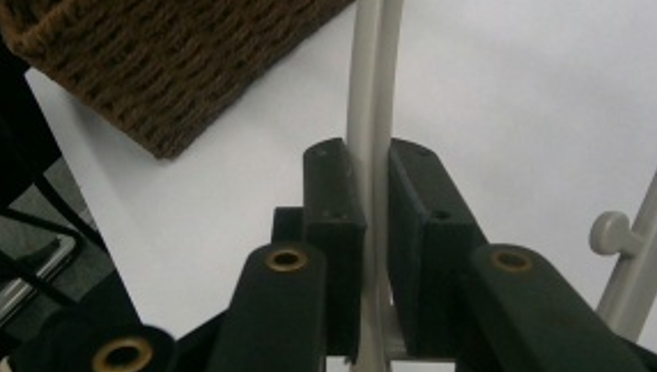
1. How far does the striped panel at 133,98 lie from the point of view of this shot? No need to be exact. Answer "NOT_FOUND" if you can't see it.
NOT_FOUND
2. Need depth of the basket at 180,12 from the camera. No need to be exact. Answer "NOT_FOUND" if you can't see it.
28 cm
